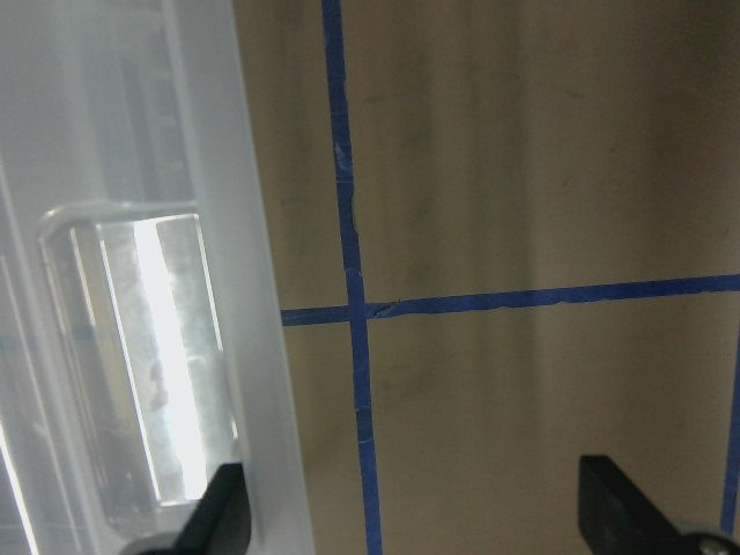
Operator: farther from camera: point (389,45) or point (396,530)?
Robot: point (396,530)
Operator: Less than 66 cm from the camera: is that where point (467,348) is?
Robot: yes
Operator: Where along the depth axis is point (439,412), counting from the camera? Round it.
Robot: 34 cm
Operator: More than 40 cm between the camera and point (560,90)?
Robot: no
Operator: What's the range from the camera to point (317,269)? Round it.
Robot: 31 cm
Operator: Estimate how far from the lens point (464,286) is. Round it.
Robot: 32 cm
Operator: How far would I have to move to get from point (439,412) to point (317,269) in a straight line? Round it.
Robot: 12 cm
